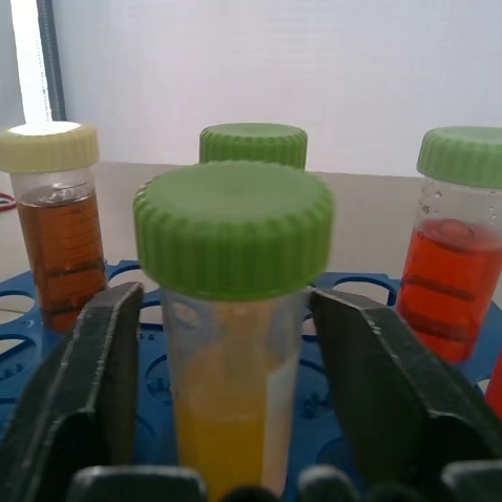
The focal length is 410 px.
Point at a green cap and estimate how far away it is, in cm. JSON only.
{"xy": [231, 230], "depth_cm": 6.3}
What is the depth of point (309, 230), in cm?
6.7
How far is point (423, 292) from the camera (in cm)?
14.5
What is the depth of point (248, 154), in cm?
12.8
